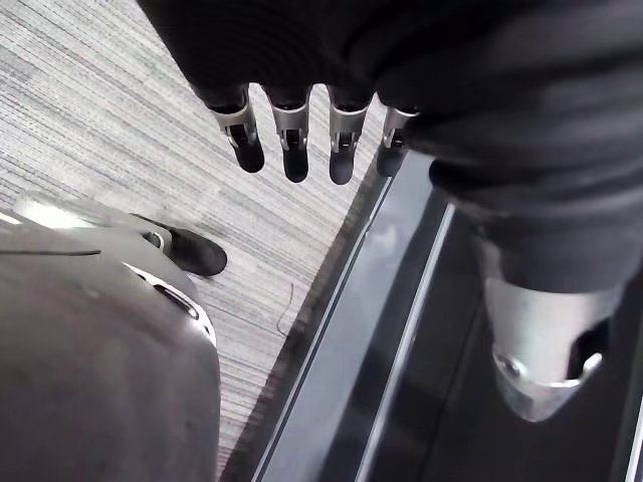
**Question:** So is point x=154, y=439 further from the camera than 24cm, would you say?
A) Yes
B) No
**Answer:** B

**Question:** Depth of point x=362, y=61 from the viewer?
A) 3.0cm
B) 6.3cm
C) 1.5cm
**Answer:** B

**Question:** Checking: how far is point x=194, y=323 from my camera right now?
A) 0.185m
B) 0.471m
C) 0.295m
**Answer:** A

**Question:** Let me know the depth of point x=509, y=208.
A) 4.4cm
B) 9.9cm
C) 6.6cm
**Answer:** C

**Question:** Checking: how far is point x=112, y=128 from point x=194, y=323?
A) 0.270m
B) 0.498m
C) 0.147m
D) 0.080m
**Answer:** B

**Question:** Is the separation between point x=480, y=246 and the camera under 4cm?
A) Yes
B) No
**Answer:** B

